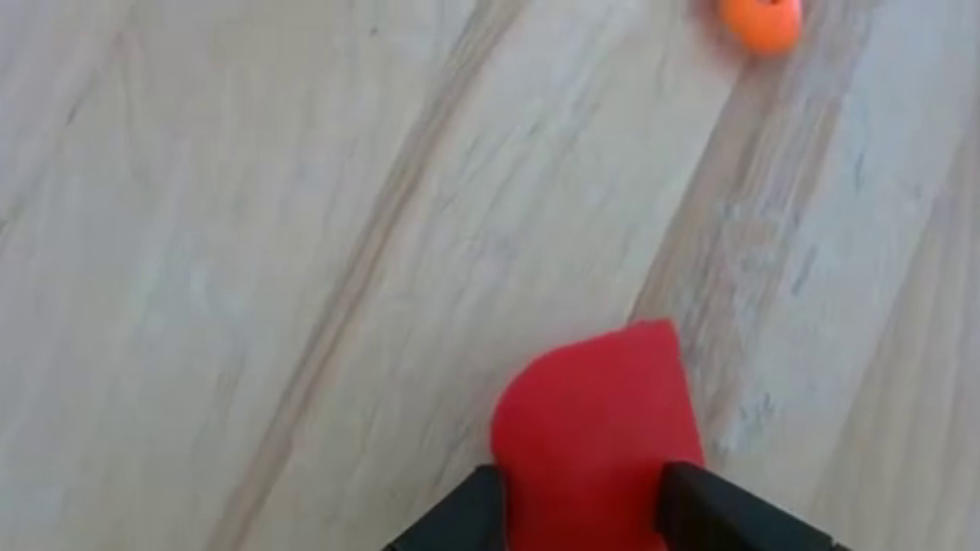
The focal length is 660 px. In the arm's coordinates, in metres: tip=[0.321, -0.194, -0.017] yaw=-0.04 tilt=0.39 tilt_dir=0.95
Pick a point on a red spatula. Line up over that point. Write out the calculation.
Red spatula: at (592, 424)
Going straight down, the gripper lands at: (580, 486)
Gap right in the picture ~ 0.000 m
Gap up in the picture ~ 0.011 m
Picture right, in the arm's axes = (cos(yaw), sin(yaw)) = (cos(-0.04), sin(-0.04)) = (0.999, -0.040)
Picture up, in the arm's axes = (-sin(yaw), cos(yaw)) = (0.040, 0.999)
Move = gap right * picture right + gap up * picture up = 0.000 * (0.999, -0.040) + 0.011 * (0.040, 0.999) = (0.000, 0.011) m
Target = tip + move = (0.321, -0.194) + (0.000, 0.011) = (0.321, -0.183) m
Length of the move = sqrt(0.000**2 + 0.011**2) = 0.011 m
Lined up to begin with (within 0.02 m)? 0.011 < 0.02, so yes
